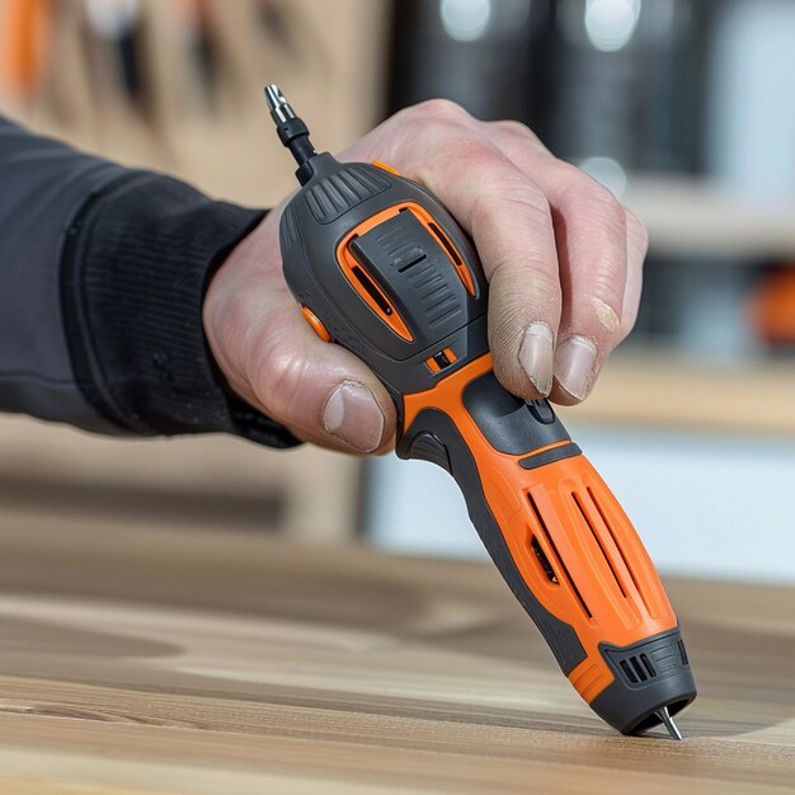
- Can you estimate how far the cordless screwdriver at (479,426) is from pixel (89,381)? No need to be exact. Write numbers in words.
- Twenty-three centimetres
- nearer the camera? the cordless screwdriver or pixel (76,304)
- The cordless screwdriver
- Could you estimate how far pixel (89,381) is from the camera? No need to be exact. Write numbers in words.
- Seventy-five centimetres
- Give me the range from the camera to pixel (46,307). No need to be exact. Write numbers in words.
- Seventy-seven centimetres
- How far apart, point to point, are pixel (76,304) and pixel (86,408)? No need to be exact. Write numbers in words.
- Four centimetres
